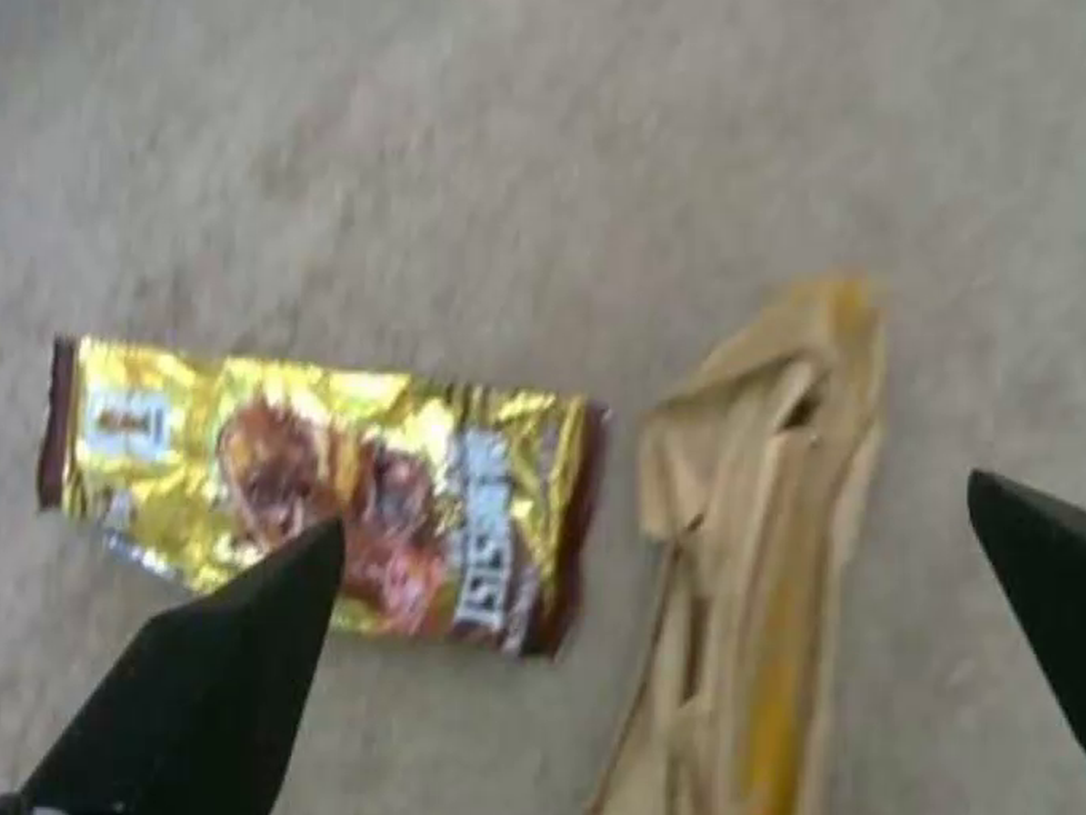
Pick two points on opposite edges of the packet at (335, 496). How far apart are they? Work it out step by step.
Actual span ≈ 20.7 cm
Edge pixels: (41, 456), (585, 531)
Apparent span = √((585 - 41)² + (531 - 456)²) = 549 px
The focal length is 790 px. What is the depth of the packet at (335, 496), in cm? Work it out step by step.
Depth = focal length × actual span / apparent span = 790 × 20.7 / 549 = 29.8 cm
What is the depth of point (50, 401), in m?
0.298
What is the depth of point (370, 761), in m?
0.266
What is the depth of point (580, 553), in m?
0.278
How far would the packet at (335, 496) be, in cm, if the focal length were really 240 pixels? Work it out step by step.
Depth = focal length × actual span / apparent span = 240 × 20.7 / 549 = 9.0 cm
